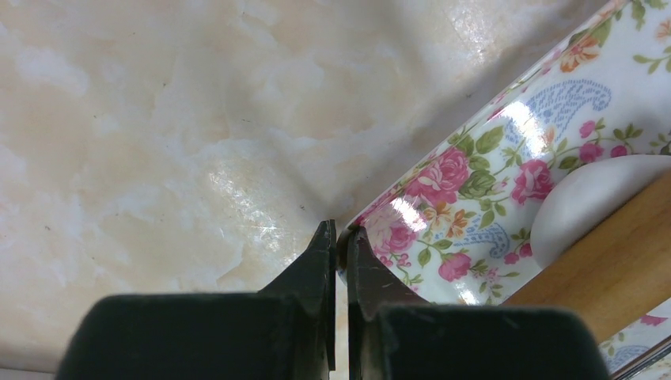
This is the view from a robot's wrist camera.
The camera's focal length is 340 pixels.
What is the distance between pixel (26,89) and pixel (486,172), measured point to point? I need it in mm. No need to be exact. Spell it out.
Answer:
One hundred eighty-six millimetres
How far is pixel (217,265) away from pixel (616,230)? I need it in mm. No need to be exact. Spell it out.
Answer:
One hundred sixty-four millimetres
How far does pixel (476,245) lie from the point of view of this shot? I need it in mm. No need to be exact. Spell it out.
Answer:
One hundred fifty-six millimetres
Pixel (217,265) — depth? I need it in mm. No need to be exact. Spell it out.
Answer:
One hundred sixty-two millimetres
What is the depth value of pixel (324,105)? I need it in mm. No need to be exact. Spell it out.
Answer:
One hundred thirty-five millimetres
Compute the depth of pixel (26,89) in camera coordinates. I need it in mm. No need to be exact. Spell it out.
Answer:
One hundred thirty-one millimetres
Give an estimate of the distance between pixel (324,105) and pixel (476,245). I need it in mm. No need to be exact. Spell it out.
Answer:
Ninety-three millimetres
